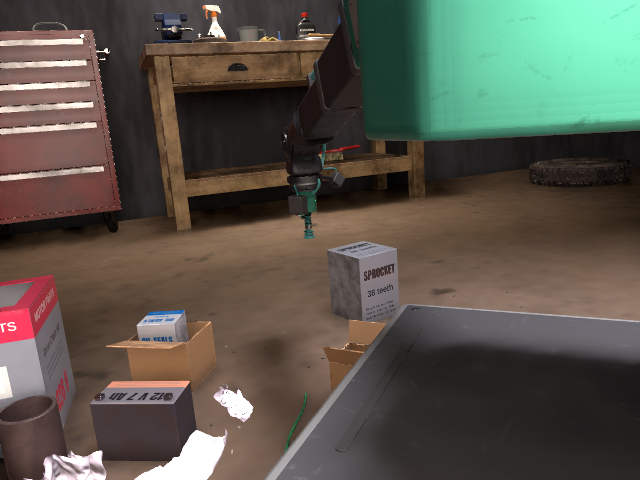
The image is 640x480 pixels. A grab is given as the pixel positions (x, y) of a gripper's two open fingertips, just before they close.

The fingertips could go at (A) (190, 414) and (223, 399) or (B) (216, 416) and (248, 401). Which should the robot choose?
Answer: B

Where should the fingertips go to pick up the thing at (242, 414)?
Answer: [[215, 417], [252, 402]]

